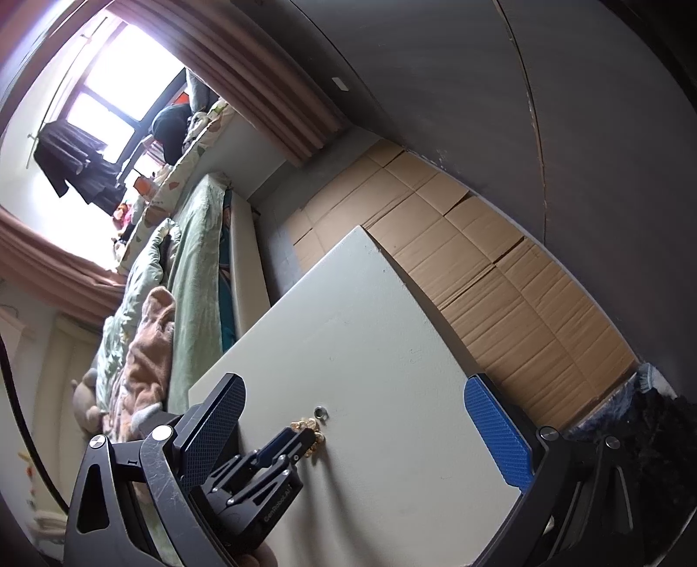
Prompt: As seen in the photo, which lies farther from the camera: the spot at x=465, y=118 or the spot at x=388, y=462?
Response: the spot at x=465, y=118

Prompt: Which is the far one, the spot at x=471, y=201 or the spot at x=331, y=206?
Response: the spot at x=331, y=206

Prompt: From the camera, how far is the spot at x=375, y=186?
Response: 103.4 cm

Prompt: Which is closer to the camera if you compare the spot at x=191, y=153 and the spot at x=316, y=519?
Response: the spot at x=316, y=519

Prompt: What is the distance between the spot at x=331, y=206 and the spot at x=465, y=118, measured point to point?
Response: 77.5 cm

